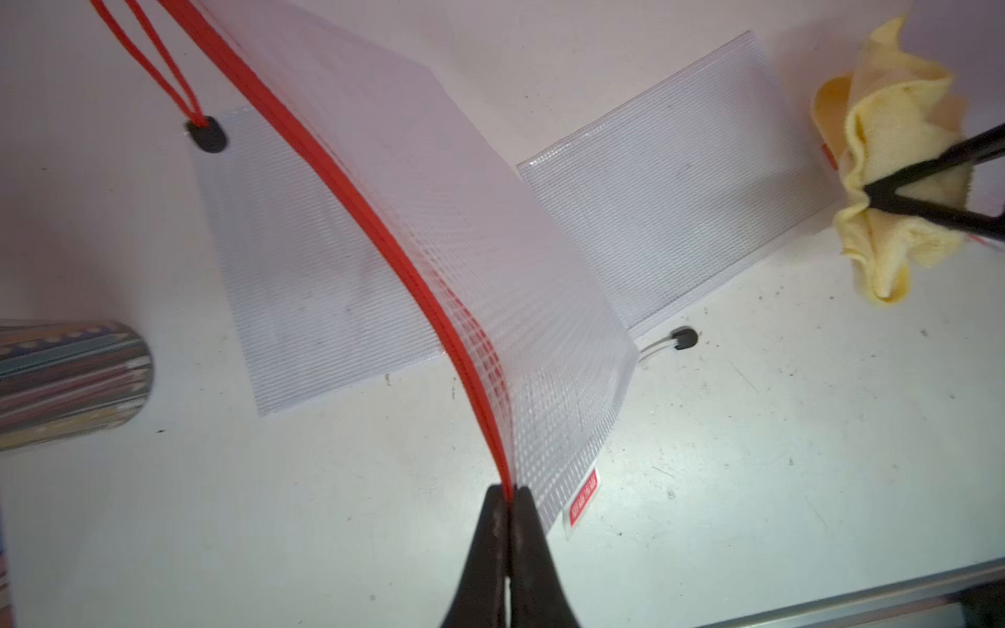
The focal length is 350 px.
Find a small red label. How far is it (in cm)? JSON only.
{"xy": [591, 485], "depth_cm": 29.0}
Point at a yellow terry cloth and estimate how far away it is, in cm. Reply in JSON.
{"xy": [888, 116], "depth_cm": 20.4}
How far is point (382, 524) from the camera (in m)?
0.286
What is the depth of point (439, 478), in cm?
28.9
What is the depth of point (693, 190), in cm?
30.3
